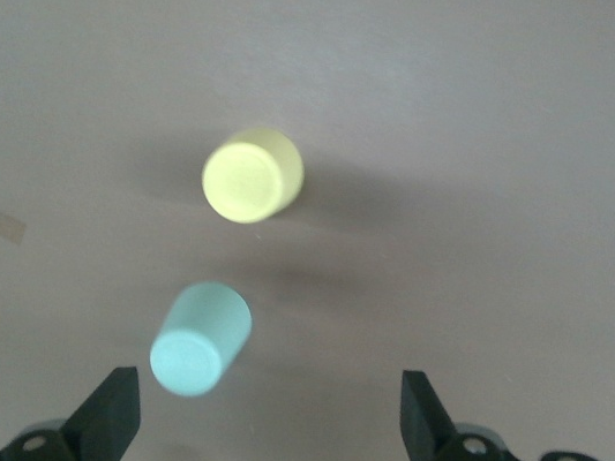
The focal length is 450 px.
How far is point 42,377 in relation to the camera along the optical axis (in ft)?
1.464

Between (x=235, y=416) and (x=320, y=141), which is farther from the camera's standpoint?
(x=235, y=416)

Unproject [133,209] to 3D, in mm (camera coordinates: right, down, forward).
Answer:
(-158, -19, 402)

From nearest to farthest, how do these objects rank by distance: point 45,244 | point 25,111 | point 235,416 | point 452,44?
point 452,44 < point 25,111 < point 45,244 < point 235,416

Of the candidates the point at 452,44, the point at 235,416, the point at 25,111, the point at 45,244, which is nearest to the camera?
the point at 452,44

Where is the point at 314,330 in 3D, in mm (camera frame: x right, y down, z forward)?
(6, 93, 421)

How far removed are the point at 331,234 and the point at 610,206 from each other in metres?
0.241

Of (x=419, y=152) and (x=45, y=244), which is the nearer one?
(x=419, y=152)

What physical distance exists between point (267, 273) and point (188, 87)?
177mm

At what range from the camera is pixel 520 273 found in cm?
39.9

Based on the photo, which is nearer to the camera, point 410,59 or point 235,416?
point 410,59

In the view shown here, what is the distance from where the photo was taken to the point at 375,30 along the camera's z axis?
356 mm

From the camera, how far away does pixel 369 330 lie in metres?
0.418

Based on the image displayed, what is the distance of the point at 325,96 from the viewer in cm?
37.0

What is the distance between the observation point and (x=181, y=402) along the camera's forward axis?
0.447 meters

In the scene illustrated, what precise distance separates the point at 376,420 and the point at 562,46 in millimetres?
371

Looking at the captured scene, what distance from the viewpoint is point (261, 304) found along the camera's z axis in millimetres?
418

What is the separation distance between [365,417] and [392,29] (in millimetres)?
356

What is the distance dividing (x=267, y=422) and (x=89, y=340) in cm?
19.2

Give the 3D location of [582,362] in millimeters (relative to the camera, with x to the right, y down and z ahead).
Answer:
(255, 123, 416)

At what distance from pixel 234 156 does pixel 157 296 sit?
0.611 feet

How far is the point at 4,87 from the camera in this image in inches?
14.95

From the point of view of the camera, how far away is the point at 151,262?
1.355ft
